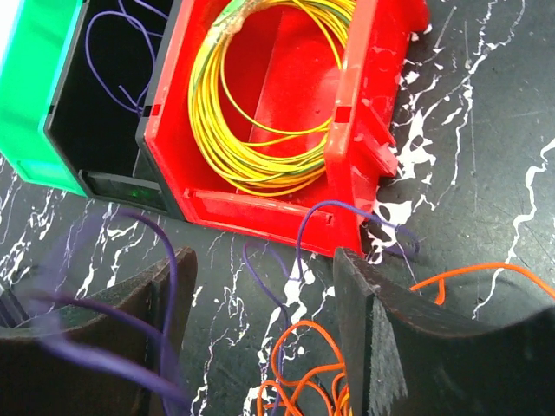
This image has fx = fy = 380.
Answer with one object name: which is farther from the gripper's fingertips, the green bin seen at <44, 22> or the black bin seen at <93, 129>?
the green bin
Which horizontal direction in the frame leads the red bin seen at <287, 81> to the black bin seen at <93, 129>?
left
